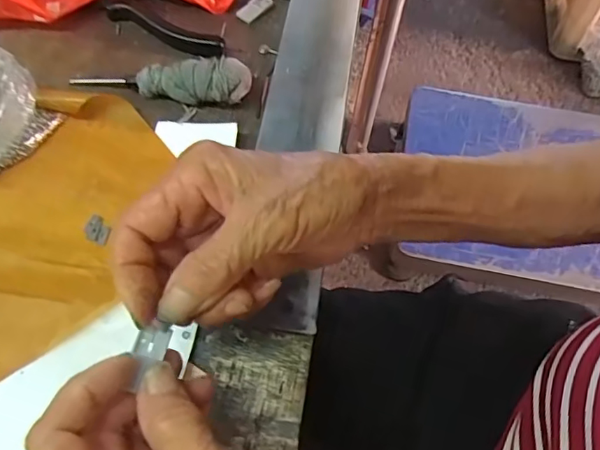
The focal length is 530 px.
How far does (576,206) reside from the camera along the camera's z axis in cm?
29.9

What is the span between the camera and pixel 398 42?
1.46 m

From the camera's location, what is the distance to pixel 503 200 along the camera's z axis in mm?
281

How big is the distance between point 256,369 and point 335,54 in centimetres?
23.4

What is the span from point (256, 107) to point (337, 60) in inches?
2.85

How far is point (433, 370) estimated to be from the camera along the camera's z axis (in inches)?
14.49

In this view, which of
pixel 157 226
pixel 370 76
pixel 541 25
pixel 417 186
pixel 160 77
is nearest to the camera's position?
pixel 157 226

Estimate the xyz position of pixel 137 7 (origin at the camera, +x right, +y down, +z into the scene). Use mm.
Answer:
(-120, -161, 394)

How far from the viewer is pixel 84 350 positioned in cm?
26.5

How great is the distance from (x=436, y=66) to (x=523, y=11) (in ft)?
1.33

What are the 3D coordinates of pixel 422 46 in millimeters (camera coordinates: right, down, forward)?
(332, -483, 1444)

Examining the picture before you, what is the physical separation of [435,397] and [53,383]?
23.9cm

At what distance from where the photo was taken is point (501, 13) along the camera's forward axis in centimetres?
159.5

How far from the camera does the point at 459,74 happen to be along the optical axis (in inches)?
55.04

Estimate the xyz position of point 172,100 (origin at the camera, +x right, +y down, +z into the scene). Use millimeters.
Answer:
(-85, -84, 358)

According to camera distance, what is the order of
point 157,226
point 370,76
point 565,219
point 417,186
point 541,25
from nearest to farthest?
point 157,226, point 417,186, point 565,219, point 370,76, point 541,25

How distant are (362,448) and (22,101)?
1.004 ft

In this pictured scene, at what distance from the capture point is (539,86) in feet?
4.41

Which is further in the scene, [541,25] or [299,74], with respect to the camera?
[541,25]

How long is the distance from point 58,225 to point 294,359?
0.16 meters

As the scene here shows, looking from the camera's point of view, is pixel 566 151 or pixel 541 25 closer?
pixel 566 151

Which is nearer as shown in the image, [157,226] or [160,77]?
[157,226]

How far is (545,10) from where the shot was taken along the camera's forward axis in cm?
157.0
